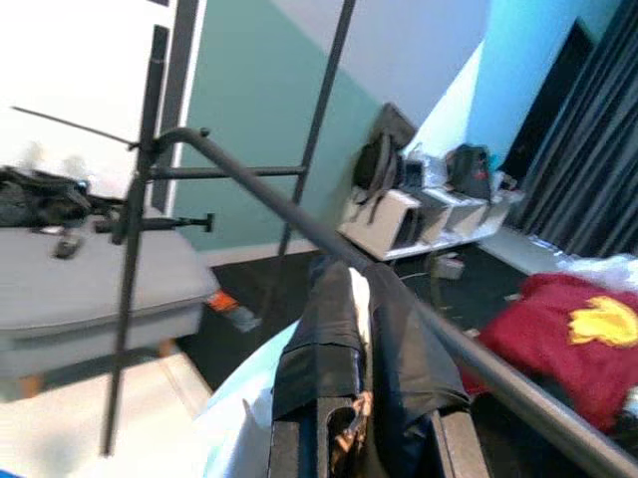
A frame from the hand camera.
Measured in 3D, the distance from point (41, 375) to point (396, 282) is 130.5 centimetres.
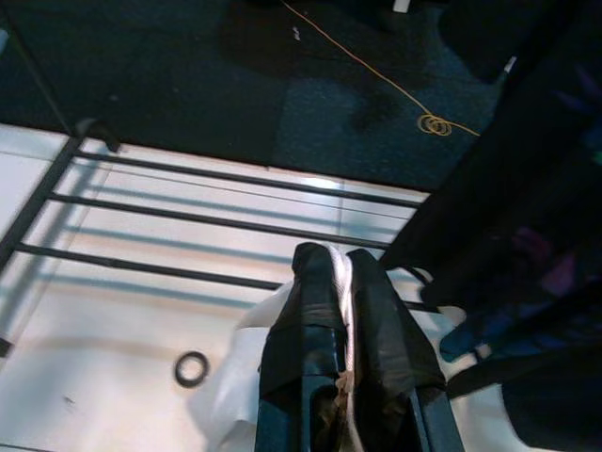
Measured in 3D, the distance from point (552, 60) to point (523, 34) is 3.9 centimetres.
